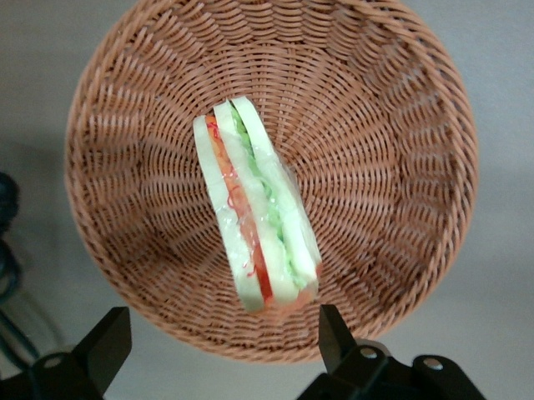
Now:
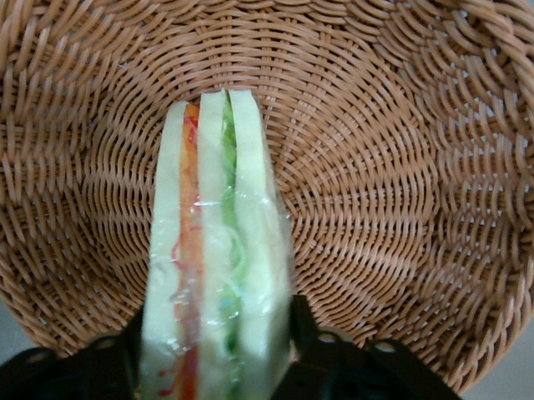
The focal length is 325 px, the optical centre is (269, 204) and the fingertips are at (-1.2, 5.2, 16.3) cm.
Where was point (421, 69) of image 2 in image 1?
[360, 59]
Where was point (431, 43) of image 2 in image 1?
[360, 41]
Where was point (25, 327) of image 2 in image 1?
[120, 292]
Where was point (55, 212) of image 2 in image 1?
[126, 210]
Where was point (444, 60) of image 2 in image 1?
[371, 50]
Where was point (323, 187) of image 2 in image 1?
[311, 154]
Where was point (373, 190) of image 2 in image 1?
[347, 149]
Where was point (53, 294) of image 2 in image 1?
[135, 269]
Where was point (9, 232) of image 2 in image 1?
[102, 226]
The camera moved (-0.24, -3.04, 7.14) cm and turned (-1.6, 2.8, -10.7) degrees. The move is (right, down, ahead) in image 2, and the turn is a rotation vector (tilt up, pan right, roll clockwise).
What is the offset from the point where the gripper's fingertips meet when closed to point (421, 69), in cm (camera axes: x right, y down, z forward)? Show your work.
In image 1: (360, 59)
Lens distortion: small
Without the rotation = (360, 59) rotated by (1.6, -2.8, 10.7) degrees = (370, 68)
Parallax in x = 370 - 421 = -51 px
Pixels from centre = 370 - 269 = 101 px
Depth = (focal length * move right - pixels from centre * move ahead) / parallax = (325 * (-0.24) - 101 * 7.14) / (-51) = (-78 - 721.14) / (-51) = -799.14 / (-51) = 15.7 cm
Right of the camera = (x - centre x) * depth / focal length = (421 - 269) * 15.7 / 325 = 7.3 cm
Down from the camera = (y - centre y) * depth / focal length = (69 - 204) * 15.7 / 325 = -6.5 cm
Offset = (right, down, depth) - fingertips = (7.3, -6.5, 15.7) - (-1.2, 5.2, 16.3) = (8.5, -11.7, -0.6) cm
Would the fingertips close on that exact spot? no
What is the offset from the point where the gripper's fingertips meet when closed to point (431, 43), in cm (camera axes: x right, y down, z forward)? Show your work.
In image 1: (360, 41)
Lens distortion: small
Without the rotation = (360, 41) rotated by (1.6, -2.8, 10.7) degrees = (374, 50)
Parallax in x = 374 - 431 = -57 px
Pixels from centre = 374 - 269 = 105 px
Depth = (focal length * move right - pixels from centre * move ahead) / parallax = (325 * (-0.24) - 105 * 7.14) / (-57) = (-78 - 749.7) / (-57) = -827.7 / (-57) = 14.5 cm
Right of the camera = (x - centre x) * depth / focal length = (431 - 269) * 14.5 / 325 = 7.2 cm
Down from the camera = (y - centre y) * depth / focal length = (43 - 204) * 14.5 / 325 = -7.2 cm
Offset = (right, down, depth) - fingertips = (7.2, -7.2, 14.5) - (-1.2, 5.2, 16.3) = (8.4, -12.4, -1.8) cm
Would the fingertips close on that exact spot? no
